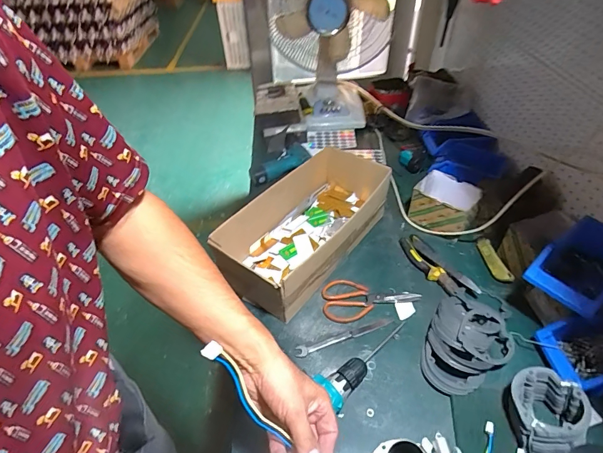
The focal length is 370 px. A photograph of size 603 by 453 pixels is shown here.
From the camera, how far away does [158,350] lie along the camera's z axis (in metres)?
1.435

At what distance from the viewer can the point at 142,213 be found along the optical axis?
40.0cm

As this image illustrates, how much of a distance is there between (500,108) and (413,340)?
30.52 inches

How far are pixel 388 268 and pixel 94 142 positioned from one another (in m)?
0.672

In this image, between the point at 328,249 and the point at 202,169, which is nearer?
the point at 328,249

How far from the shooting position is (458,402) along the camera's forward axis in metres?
0.621

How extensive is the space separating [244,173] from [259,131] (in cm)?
94.2

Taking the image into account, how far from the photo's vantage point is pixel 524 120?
3.254 ft

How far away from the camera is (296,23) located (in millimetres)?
1077

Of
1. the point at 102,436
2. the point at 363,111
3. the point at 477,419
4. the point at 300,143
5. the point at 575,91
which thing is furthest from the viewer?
the point at 363,111

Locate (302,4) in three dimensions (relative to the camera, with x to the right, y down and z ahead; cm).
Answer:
(0.3, -61.8, 102.3)

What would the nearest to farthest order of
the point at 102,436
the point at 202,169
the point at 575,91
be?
the point at 102,436, the point at 575,91, the point at 202,169

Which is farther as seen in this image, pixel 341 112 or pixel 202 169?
pixel 202 169

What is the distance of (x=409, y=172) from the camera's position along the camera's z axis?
3.641 feet

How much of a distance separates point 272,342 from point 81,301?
0.693ft

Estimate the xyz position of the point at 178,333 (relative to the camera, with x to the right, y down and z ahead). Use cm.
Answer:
(-49.1, 42.9, 146.6)

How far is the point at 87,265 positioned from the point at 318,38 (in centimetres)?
100.4

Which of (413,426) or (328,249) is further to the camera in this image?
(328,249)

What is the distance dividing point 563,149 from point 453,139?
1.051 ft

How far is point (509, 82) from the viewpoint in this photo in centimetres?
104.5

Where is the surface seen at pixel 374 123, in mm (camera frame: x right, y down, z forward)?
(270, -378, 1349)

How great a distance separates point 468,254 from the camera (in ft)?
2.826

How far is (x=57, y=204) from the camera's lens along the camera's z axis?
27.6 cm
